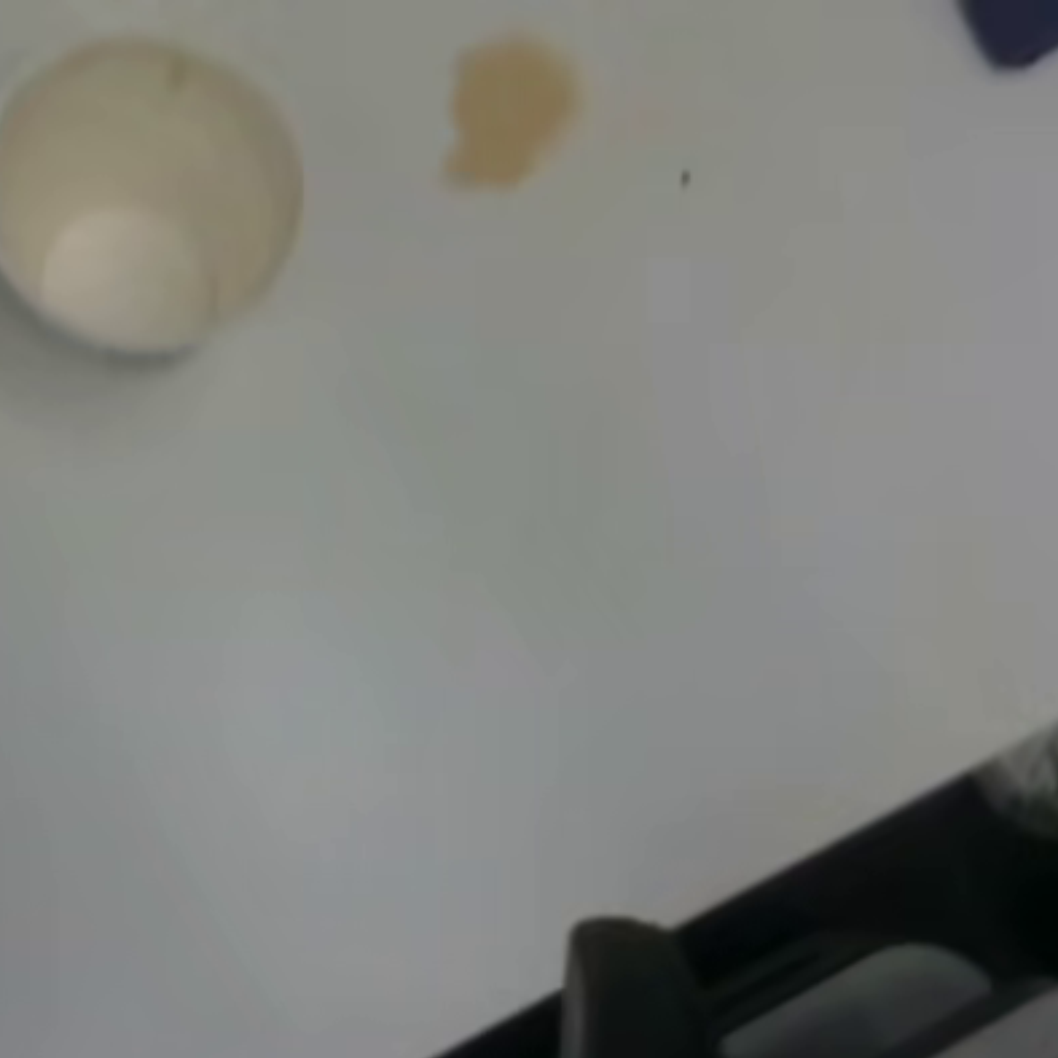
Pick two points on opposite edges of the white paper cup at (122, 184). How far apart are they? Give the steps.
True size ≈ 9.8 cm
Edges: (3, 105), (269, 283)
Apparent size = sqrt((269 - 3)^2 + (283 - 105)^2) = 320 px
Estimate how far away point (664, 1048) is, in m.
0.105
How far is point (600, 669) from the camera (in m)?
0.586
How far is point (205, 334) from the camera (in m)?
0.553
